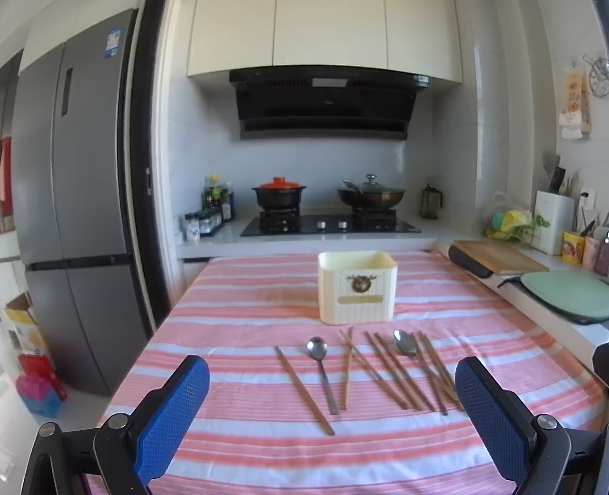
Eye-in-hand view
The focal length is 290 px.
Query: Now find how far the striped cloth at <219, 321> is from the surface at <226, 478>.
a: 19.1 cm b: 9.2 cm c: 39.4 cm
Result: c: 39.4 cm
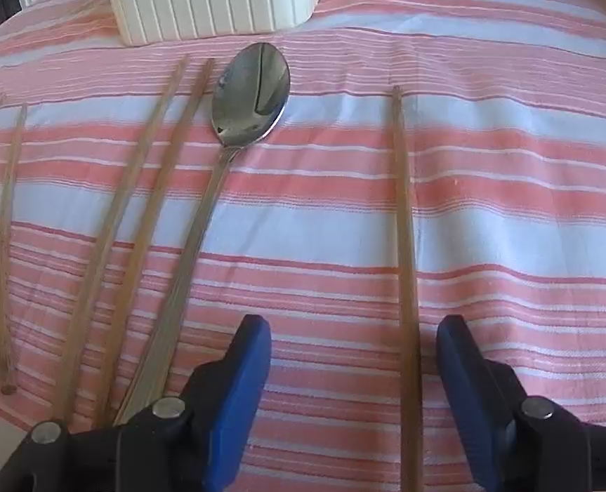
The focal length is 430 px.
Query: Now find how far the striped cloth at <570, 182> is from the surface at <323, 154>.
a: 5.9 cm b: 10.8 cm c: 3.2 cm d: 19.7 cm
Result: b: 10.8 cm
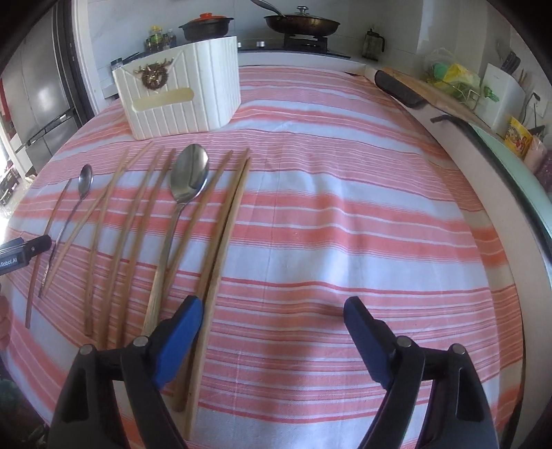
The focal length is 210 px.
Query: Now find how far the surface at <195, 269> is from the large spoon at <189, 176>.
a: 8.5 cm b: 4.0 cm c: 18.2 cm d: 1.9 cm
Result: a: 8.5 cm
